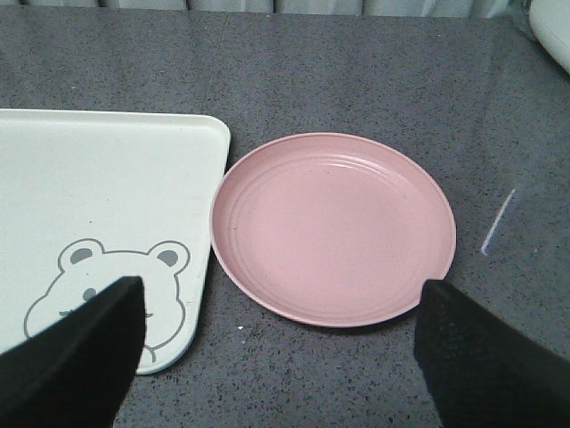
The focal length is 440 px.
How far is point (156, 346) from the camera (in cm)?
31.2
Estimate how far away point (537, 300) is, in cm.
34.4
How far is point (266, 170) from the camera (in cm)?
41.1
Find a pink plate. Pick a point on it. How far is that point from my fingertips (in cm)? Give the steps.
Where the fingertips would meet: at (284, 311), depth ≈ 12.0 cm
Pink plate: at (331, 225), depth ≈ 38.3 cm
Forward = object depth − fingertip depth = 38.3 − 12.0 = 26.3 cm
Right of the fingertips ≈ 4.1 cm
Down from the fingertips ≈ -0.9 cm
Distance = √(forward² + right² + down²) = √(26.3² + 4.1² + (-0.9)²) = 26.6 cm
